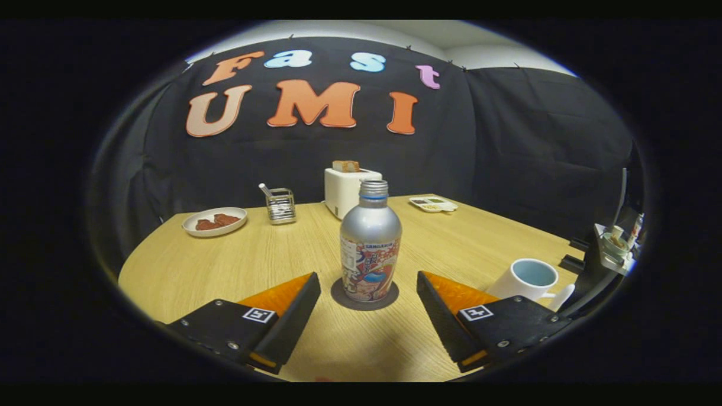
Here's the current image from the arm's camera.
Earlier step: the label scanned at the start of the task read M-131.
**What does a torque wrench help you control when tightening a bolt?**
How much turning force is applied.

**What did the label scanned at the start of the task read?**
The label read M-131.

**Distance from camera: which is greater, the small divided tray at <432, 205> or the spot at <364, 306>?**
the small divided tray

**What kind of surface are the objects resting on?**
They are resting on a light wooden table.

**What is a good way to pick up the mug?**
Grip it by the handle, keeping it upright.

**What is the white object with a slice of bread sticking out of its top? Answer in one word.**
Toaster

